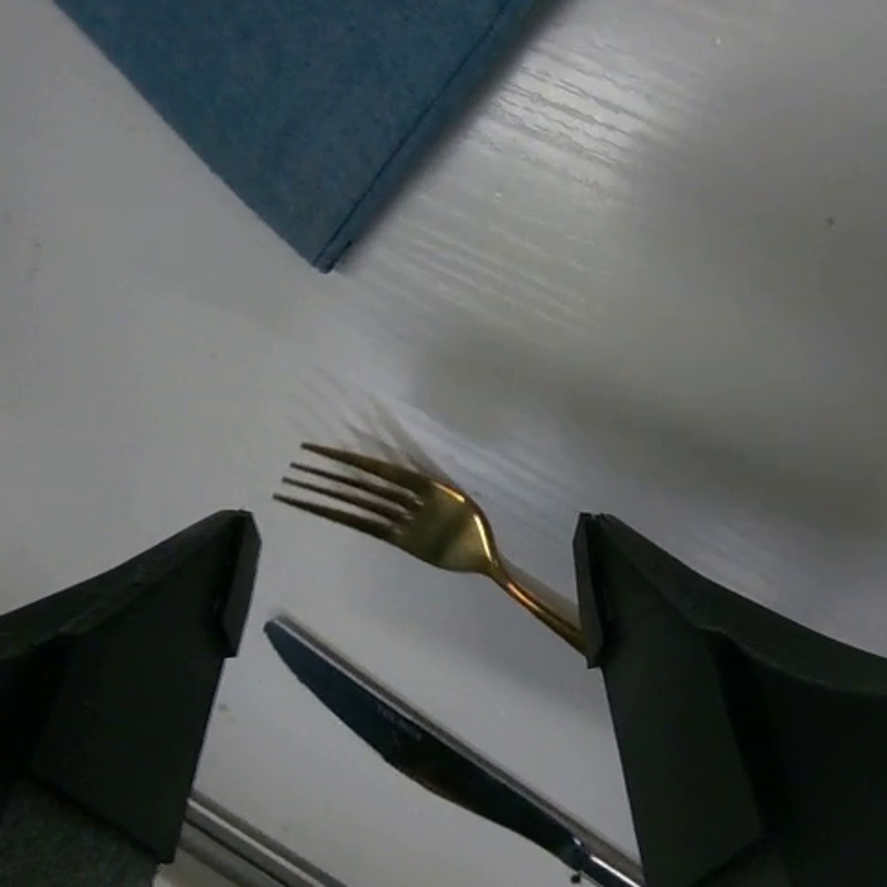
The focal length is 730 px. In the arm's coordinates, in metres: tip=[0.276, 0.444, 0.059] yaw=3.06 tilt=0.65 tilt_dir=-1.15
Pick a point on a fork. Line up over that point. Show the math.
Fork: at (411, 509)
Spot straight below the gripper: (474, 466)
Error right in the image ≈ -0.017 m
Error up in the image ≈ -0.014 m
Image right, in the arm's axes = (cos(yaw), sin(yaw)) = (cos(3.06), sin(3.06)) = (-0.997, 0.082)
Image up, in the arm's axes = (-sin(yaw), cos(yaw)) = (-0.082, -0.997)
Move = error right · image right + error up · image up = -0.017 · (-0.997, 0.082) + (-0.014) · (-0.082, -0.997) = (0.018, 0.013) m
Target = tip + move = (0.276, 0.444) + (0.018, 0.013) = (0.294, 0.457) m
Length of the move = √(0.018² + 0.013²) = 0.022 m
Lined up to begin with (within 0.02 m)? 0.022 ≥ 0.02, so no
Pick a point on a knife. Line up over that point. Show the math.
Knife: at (381, 719)
Spot straight below the gripper: (474, 466)
Error right in the image ≈ -0.028 m
Error up in the image ≈ -0.087 m
Image right, in the arm's axes = (cos(yaw), sin(yaw)) = (cos(3.06), sin(3.06)) = (-0.997, 0.082)
Image up, in the arm's axes = (-sin(yaw), cos(yaw)) = (-0.082, -0.997)
Move = error right · image right + error up · image up = -0.028 · (-0.997, 0.082) + (-0.087) · (-0.082, -0.997) = (0.035, 0.084) m
Target = tip + move = (0.276, 0.444) + (0.035, 0.084) = (0.311, 0.528) m
Length of the move = √(0.035² + 0.084²) = 0.091 m
Lined up to begin with (within 0.02 m)? 0.091 ≥ 0.02, so no
